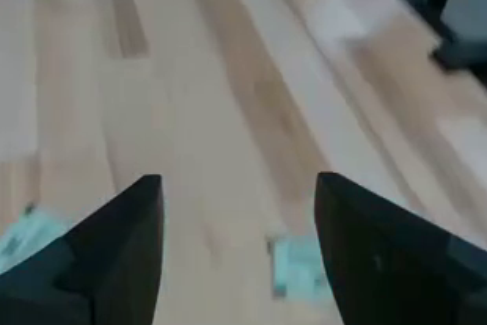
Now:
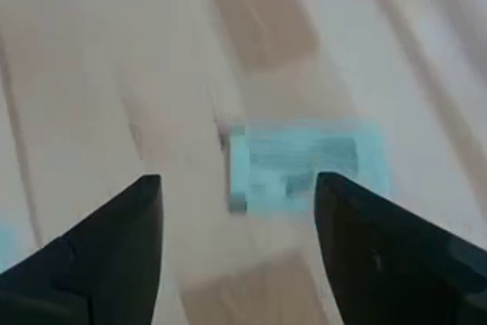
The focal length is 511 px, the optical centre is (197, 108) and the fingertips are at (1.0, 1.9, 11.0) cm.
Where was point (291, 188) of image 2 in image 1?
[317, 279]
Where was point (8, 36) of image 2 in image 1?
[121, 171]
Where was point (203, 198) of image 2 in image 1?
[255, 287]
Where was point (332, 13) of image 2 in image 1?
[348, 166]
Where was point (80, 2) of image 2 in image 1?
[170, 153]
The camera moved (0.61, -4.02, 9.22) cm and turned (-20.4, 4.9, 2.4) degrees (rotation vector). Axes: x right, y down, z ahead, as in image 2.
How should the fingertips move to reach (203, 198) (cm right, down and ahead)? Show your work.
Match in image 1: (255, 287)
Lens distortion: small
Without the rotation = (255, 287) rotated by (20.4, -4.9, -2.4) degrees = (212, 96)
Parallax in y = 96 - 198 = -102 px
Pixels from centre = 96 - 108 = -12 px
Depth = (focal length * move down - pixels from centre * move ahead) / parallax = (511 * (-4.02) - (-12) * 9.22) / (-102) = (-2054.22 - (-110.64)) / (-102) = -1943.58 / (-102) = 19.1 cm
Right of the camera = (x - centre x) * depth / focal length = (203 - 197) * 19.1 / 511 = 0.2 cm
Down from the camera = (y - centre y) * depth / focal length = (198 - 108) * 19.1 / 511 = 3.4 cm
Offset = (right, down, depth) - fingertips = (0.2, 3.4, 19.1) - (1.0, 1.9, 11.0) = (-0.8, 1.5, 8.1) cm
Between the fingers? no
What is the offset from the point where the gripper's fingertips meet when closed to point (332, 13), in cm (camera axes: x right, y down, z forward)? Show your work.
Match in image 1: (348, 166)
Lens distortion: small
Without the rotation = (348, 166) rotated by (20.4, -4.9, -2.4) degrees = (303, -24)
Parallax in y = -24 - 13 = -37 px
Pixels from centre = -24 - 108 = -132 px
Depth = (focal length * move down - pixels from centre * move ahead) / parallax = (511 * (-4.02) - (-132) * 9.22) / (-37) = (-2054.22 - (-1217.04)) / (-37) = -837.18 / (-37) = 22.6 cm
Right of the camera = (x - centre x) * depth / focal length = (332 - 197) * 22.6 / 511 = 6.0 cm
Down from the camera = (y - centre y) * depth / focal length = (13 - 108) * 22.6 / 511 = -4.2 cm
Offset = (right, down, depth) - fingertips = (6.0, -4.2, 22.6) - (1.0, 1.9, 11.0) = (5.0, -6.1, 11.6) cm
Between the fingers? no
